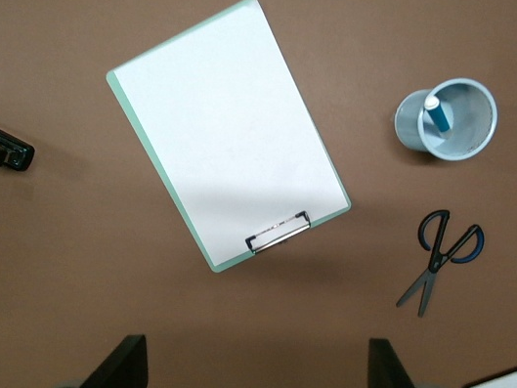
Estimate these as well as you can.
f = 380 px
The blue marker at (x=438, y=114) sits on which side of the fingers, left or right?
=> right
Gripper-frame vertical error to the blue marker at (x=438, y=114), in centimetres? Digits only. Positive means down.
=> -13.7
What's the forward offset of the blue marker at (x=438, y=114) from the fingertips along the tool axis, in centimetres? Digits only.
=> 28.6
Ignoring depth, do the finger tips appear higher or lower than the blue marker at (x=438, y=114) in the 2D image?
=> lower
